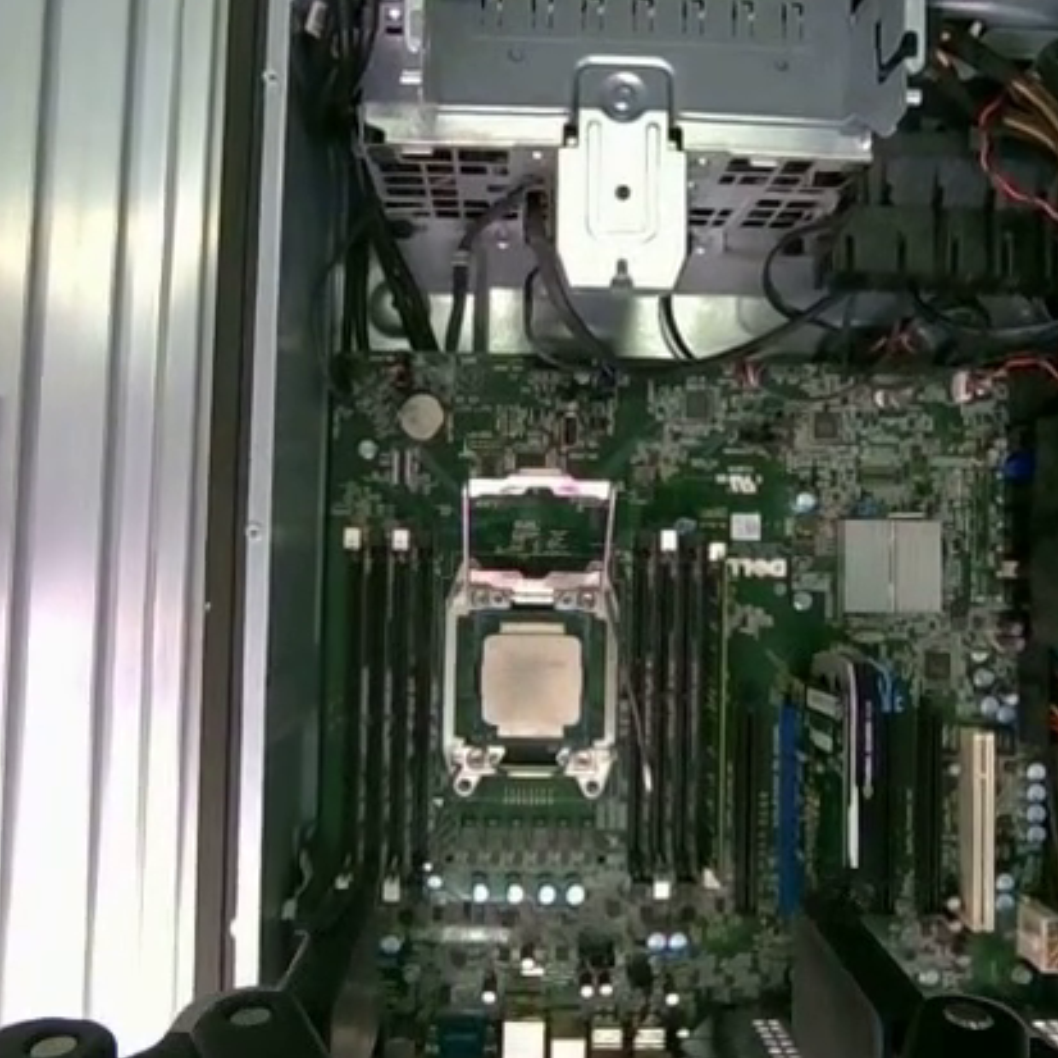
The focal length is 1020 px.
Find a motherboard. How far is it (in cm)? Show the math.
Pixel: (672, 641)
Endpoints: (324, 723), (1018, 723)
Apparent size = 1018 - 324 = 694 px
True size ≈ 30.8 cm
Distance = focal length · true size / apparent size = 1020 · 30.8 / 694 = 45.3 cm
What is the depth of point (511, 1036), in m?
0.412
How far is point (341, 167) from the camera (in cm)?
43.6
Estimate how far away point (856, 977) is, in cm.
11.6
